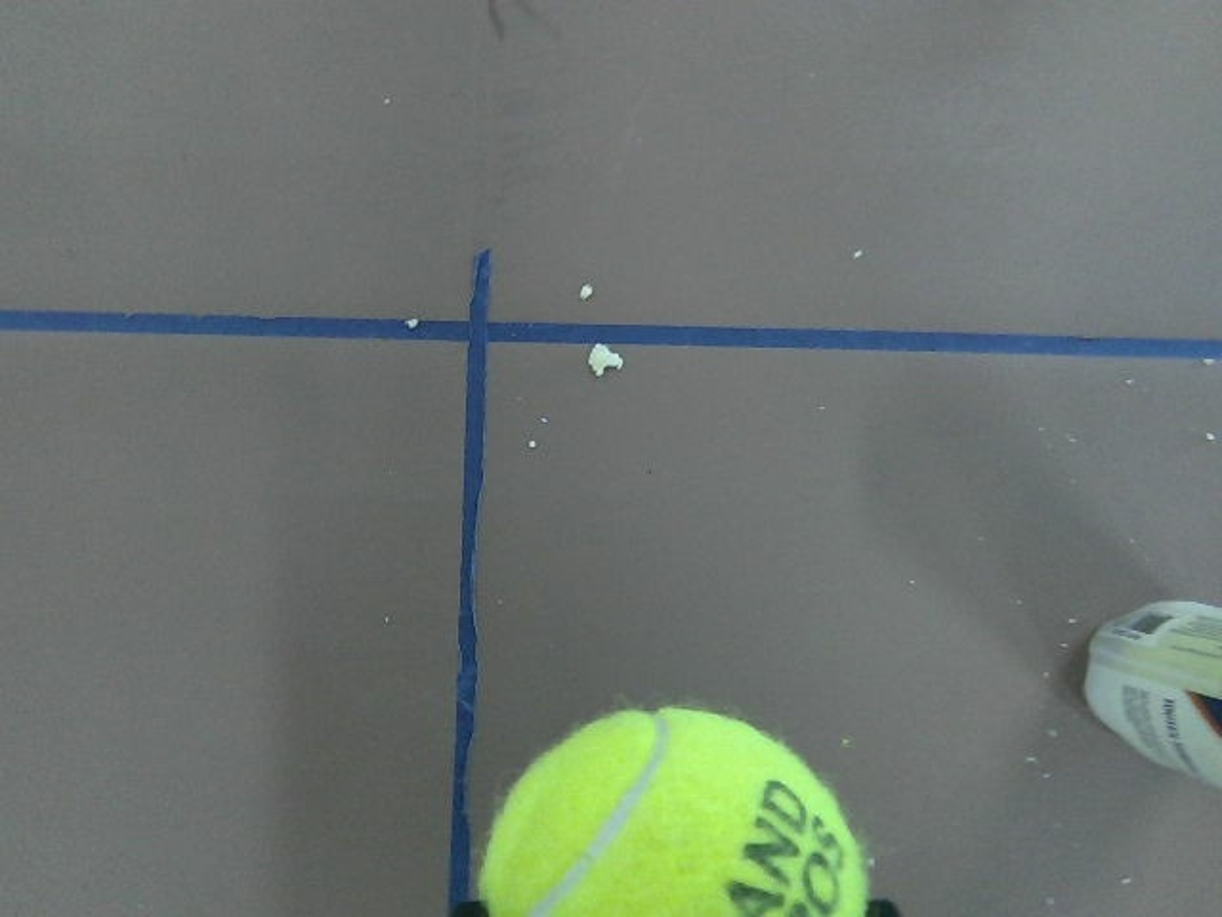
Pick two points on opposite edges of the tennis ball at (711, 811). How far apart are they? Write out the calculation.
Physical span: about 5.7 cm
Endpoints: (501, 811), (841, 811)
Apparent span = 841 - 501 = 340 px
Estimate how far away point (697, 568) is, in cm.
39.3
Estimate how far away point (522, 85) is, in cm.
39.8
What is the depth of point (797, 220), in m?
0.40
